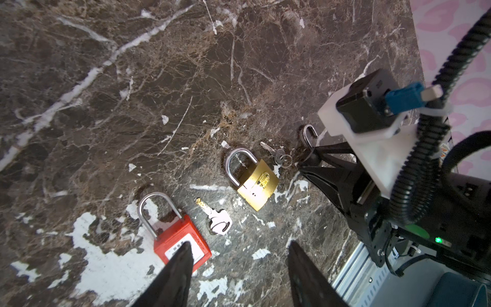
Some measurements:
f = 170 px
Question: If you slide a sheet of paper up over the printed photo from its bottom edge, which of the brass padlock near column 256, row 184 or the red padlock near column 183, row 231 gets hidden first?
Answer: The red padlock

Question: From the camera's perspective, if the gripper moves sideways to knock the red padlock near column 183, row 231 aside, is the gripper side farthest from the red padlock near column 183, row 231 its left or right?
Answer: Right

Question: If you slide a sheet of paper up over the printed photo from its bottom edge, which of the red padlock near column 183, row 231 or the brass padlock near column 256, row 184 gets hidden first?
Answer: The red padlock

